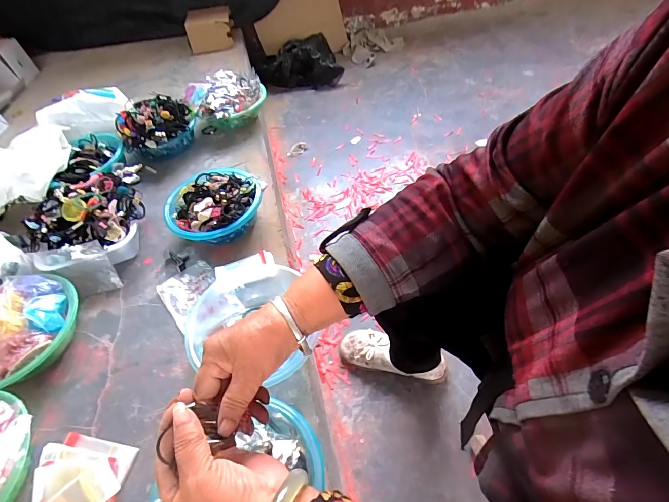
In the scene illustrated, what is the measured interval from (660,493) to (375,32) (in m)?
2.20

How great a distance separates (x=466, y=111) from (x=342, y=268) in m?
1.36

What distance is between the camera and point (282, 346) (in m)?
0.30

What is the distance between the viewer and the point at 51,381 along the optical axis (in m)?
0.66

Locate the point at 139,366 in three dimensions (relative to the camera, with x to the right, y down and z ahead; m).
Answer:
(-0.368, 0.217, 0.655)

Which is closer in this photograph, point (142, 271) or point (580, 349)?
point (580, 349)

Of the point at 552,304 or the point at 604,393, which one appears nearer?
the point at 604,393

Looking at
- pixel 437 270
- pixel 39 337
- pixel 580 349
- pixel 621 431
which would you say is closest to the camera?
pixel 621 431

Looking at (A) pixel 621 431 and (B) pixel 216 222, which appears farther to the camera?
(B) pixel 216 222

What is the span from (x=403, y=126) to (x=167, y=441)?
138.0 centimetres

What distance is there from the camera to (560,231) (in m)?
0.24

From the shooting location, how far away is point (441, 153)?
1278 mm

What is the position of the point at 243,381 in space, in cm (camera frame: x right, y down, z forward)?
(-7.6, 10.9, 29.2)

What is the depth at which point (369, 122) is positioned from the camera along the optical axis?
1.44 meters

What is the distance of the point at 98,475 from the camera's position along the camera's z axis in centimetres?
50.4

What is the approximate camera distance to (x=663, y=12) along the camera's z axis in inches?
6.89

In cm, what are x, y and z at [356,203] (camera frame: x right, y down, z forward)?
(7.3, -15.8, 114.9)

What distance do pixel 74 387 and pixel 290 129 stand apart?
1.21 m

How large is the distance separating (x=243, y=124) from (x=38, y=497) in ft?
3.30

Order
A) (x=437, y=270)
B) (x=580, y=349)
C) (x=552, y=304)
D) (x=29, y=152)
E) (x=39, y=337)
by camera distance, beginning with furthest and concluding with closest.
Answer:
(x=29, y=152), (x=39, y=337), (x=437, y=270), (x=552, y=304), (x=580, y=349)

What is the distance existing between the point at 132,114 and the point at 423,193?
3.206 feet

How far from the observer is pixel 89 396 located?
0.63 meters

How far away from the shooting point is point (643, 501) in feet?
0.54
